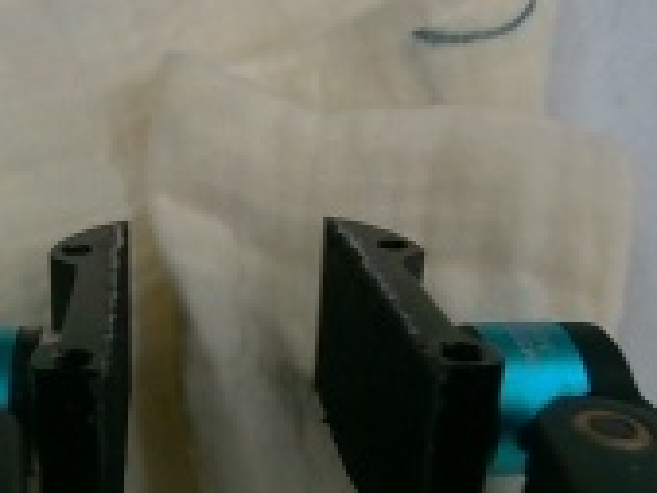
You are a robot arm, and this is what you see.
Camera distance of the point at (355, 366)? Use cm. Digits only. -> 8.9
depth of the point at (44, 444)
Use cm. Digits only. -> 6.8
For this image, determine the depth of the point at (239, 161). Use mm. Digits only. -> 117
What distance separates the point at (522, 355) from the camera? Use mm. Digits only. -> 81
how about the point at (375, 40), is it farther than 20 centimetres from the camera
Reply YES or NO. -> NO
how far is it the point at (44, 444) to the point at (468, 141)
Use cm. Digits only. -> 7.2
